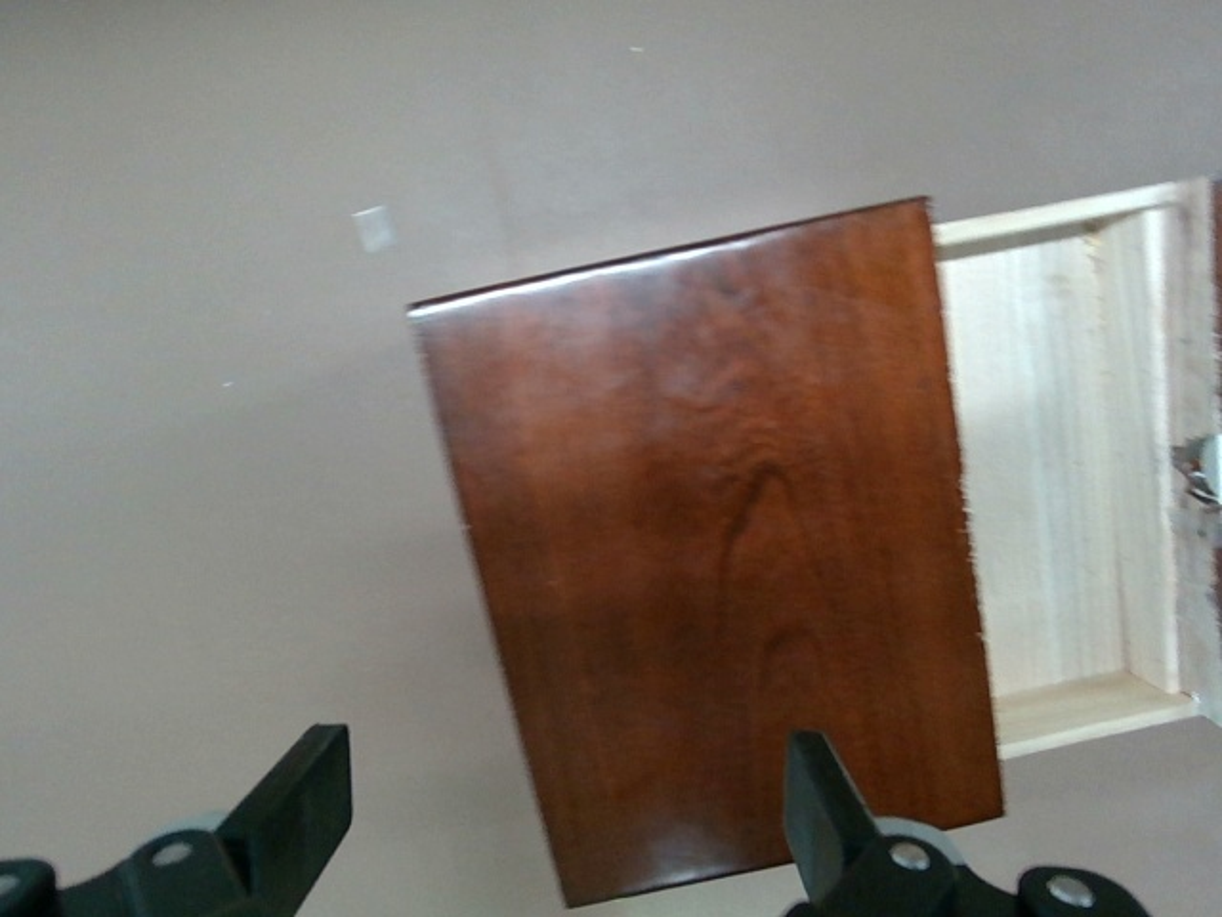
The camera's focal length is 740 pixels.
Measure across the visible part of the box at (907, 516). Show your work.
Real span ≈ 40.7 cm
Edges: (489, 606), (1171, 460)
Span in the image = √((1171 − 489)² + (606 − 460)²) = 697 px
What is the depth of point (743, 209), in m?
0.549
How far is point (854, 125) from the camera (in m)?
0.541
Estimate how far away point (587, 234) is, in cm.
54.9
